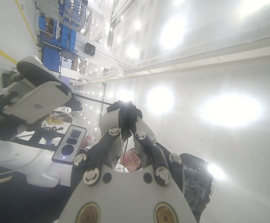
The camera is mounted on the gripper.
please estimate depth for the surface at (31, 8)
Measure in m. 2.911
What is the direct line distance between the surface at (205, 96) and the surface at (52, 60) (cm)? 639.2
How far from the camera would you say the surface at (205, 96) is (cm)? 330.9
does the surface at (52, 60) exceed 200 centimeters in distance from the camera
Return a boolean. true
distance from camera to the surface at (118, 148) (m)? 0.093
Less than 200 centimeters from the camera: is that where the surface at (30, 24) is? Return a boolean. false
